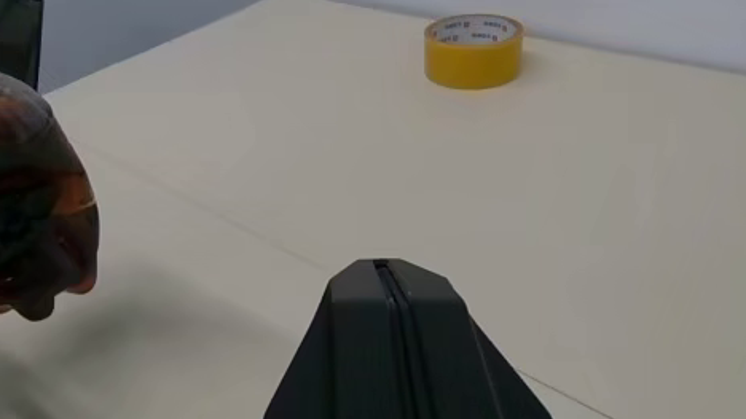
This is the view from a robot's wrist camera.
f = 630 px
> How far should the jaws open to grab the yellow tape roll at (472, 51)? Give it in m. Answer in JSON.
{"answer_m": 0.081}
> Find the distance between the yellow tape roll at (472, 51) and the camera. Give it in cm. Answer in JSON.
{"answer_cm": 53.5}
